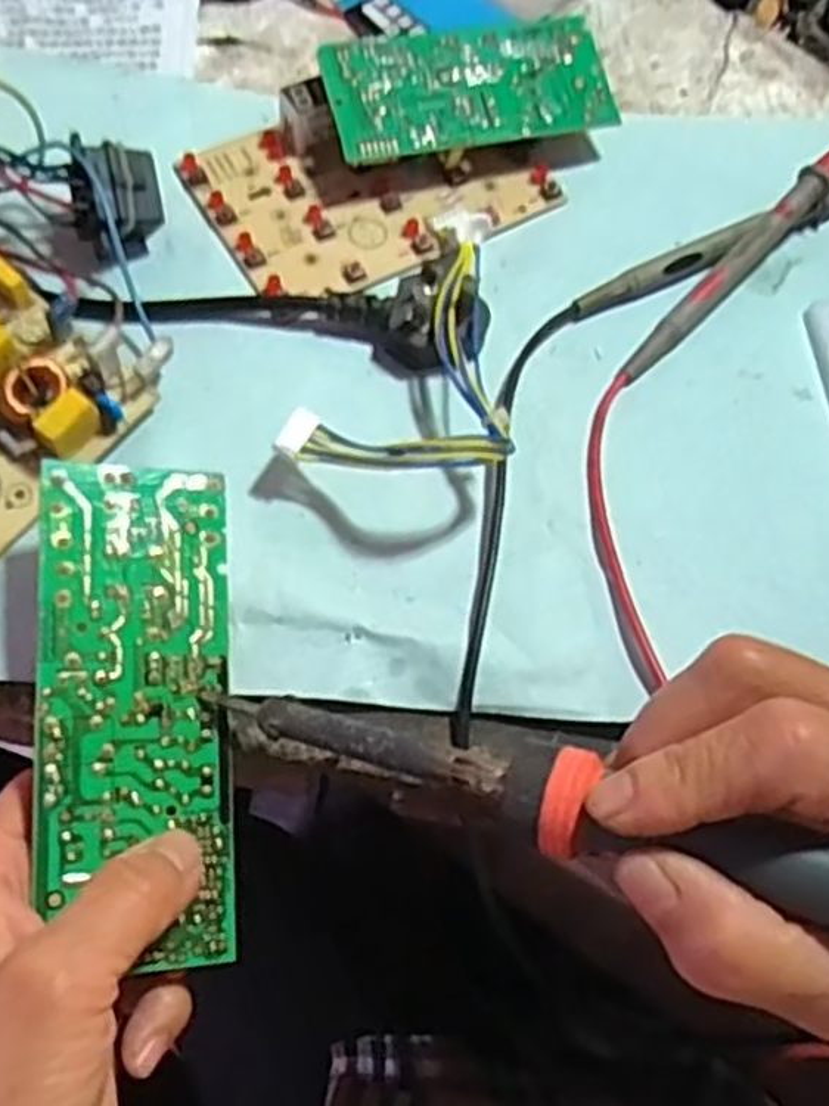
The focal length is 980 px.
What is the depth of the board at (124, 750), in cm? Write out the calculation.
Edges: (137, 469), (137, 973)
True size ≈ 14.3 cm
Apparent size = 973 − 469 = 504 px
Depth = focal length × true size / apparent size = 980 × 14.3 / 504 = 27.8 cm
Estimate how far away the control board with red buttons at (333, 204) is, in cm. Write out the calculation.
Edges: (251, 288), (552, 157)
True size ≈ 12.3 cm
Apparent size = √((552 − 251)² + (288 − 157)²) = 328 px
Depth = focal length × true size / apparent size = 980 × 12.3 / 328 = 36.8 cm
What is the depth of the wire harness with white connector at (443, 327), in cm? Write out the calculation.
Edges: (275, 441), (512, 441)
True size ≈ 8.0 cm
Apparent size = 512 − 275 = 237 px
Depth = focal length × true size / apparent size = 980 × 8.0 / 237 = 33.1 cm
